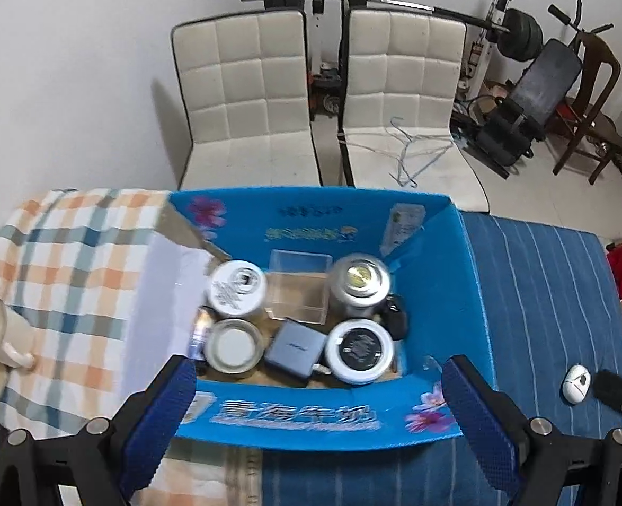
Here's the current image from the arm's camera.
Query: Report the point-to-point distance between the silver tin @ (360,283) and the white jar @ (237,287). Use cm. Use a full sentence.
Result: distance from the silver tin @ (360,283) to the white jar @ (237,287) is roughly 13.8 centimeters
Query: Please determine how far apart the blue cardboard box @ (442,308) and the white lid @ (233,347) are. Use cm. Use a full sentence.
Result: The segment joining the blue cardboard box @ (442,308) and the white lid @ (233,347) has a length of 23.0 centimeters.
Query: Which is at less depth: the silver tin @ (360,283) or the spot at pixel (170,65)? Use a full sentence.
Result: Between the silver tin @ (360,283) and the spot at pixel (170,65), the one that comes first in depth is the silver tin @ (360,283).
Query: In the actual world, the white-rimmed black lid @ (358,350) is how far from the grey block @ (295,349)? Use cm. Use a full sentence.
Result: Between the white-rimmed black lid @ (358,350) and the grey block @ (295,349), the distance is 6.8 centimeters.
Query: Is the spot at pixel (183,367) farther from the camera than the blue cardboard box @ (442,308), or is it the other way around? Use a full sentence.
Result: Depth comparison of the spot at pixel (183,367) and the blue cardboard box @ (442,308): the farther is the blue cardboard box @ (442,308).
